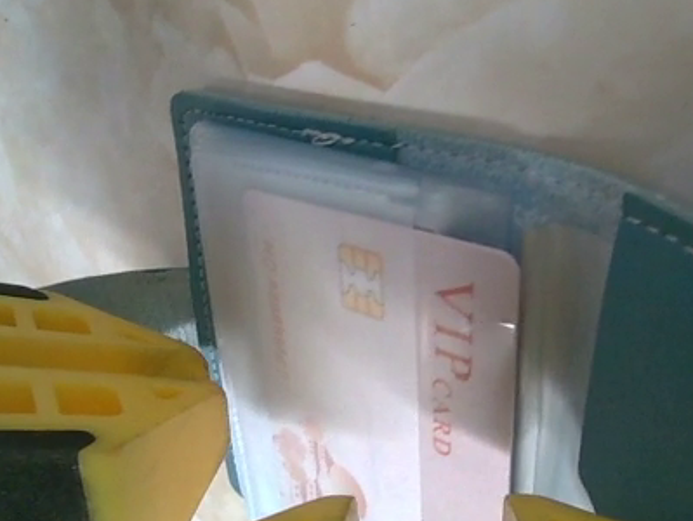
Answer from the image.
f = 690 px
(1) What's the camera's distance to the whitish credit card at pixel (393,349)?
Solution: 11.2 centimeters.
(2) Say the depth of the pale marbled tabletop at pixel (653,2).
Solution: 7.6 centimeters.
(3) Identify the one closer to the camera: point (688,461) or point (176,223).
Solution: Point (688,461).
(4) If you stretched a string from the pale marbled tabletop at pixel (653,2) straight to the whitish credit card at pixel (393,349), how long would it be?
Solution: 6.4 centimeters.
(5) What is the distance between point (508,153) and point (688,461), measured point to point?
Solution: 4.6 centimeters.
